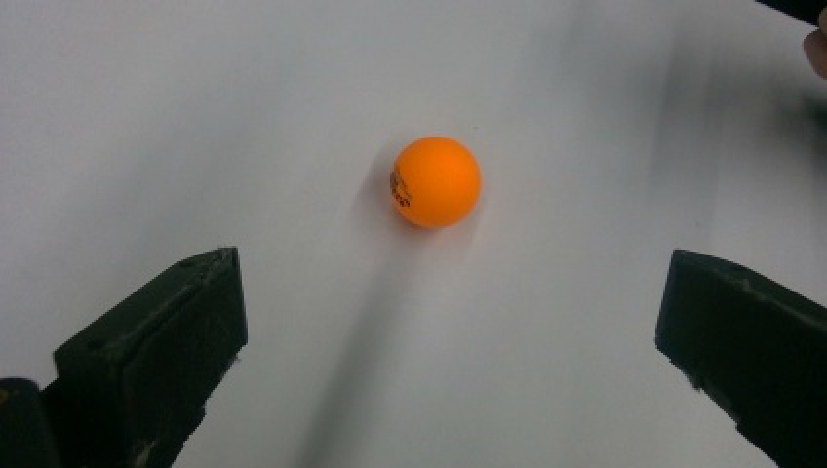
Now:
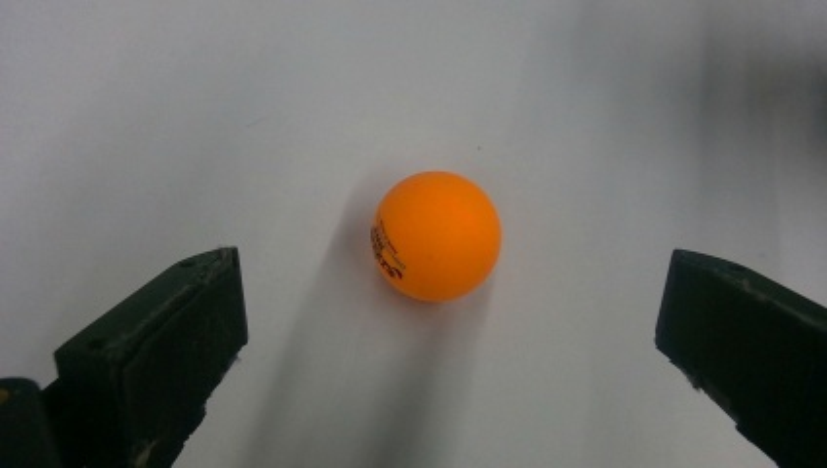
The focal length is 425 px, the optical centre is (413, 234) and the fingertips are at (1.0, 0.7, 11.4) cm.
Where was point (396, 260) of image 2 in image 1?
[406, 192]
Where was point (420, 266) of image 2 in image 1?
[422, 199]
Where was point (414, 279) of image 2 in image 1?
[417, 208]
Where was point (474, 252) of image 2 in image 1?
[462, 192]
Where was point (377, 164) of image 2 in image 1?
[397, 134]
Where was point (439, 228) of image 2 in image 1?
[436, 172]
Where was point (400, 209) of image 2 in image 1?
[411, 160]
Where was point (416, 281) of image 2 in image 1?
[419, 209]
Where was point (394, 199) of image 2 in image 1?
[408, 154]
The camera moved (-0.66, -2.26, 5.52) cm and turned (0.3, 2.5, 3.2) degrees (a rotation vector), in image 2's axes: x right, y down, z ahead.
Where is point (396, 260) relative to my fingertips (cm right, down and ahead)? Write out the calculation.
Match in image 1: (406, 192)
Lens distortion: small
Corrected for the turn = (406, 192) rotated by (-0.3, -2.5, -3.2) degrees = (385, 195)
Parallax in y = 195 - 260 = -65 px
Pixels from centre = 195 - 234 = -39 px
Depth = (focal length * move down - pixels from centre * move ahead) / parallax = (425 * (-2.26) - (-39) * 5.52) / (-65) = (-960.5 - (-215.28)) / (-65) = -745.22 / (-65) = 11.5 cm
Right of the camera = (x - centre x) * depth / focal length = (396 - 413) * 11.5 / 425 = -0.5 cm
Down from the camera = (y - centre y) * depth / focal length = (260 - 234) * 11.5 / 425 = 0.7 cm
From the fingertips = (right, down, depth) - fingertips = (-0.5, 0.7, 11.5) - (1.0, 0.7, 11.4) = (-1.5, 0.0, 0.1) cm
Would the fingertips close on that exact spot? yes
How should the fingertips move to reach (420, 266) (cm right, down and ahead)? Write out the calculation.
Match in image 1: (422, 199)
Lens distortion: small
Corrected for the turn = (422, 199) rotated by (-0.3, -2.5, -3.2) degrees = (402, 201)
Parallax in y = 201 - 266 = -65 px
Pixels from centre = 201 - 234 = -33 px
Depth = (focal length * move down - pixels from centre * move ahead) / parallax = (425 * (-2.26) - (-33) * 5.52) / (-65) = (-960.5 - (-182.16)) / (-65) = -778.34 / (-65) = 12.0 cm
Right of the camera = (x - centre x) * depth / focal length = (420 - 413) * 12.0 / 425 = 0.2 cm
Down from the camera = (y - centre y) * depth / focal length = (266 - 234) * 12.0 / 425 = 0.9 cm
From the fingertips = (right, down, depth) - fingertips = (0.2, 0.9, 12.0) - (1.0, 0.7, 11.4) = (-0.8, 0.2, 0.6) cm
Would the fingertips close on that exact spot? maybe
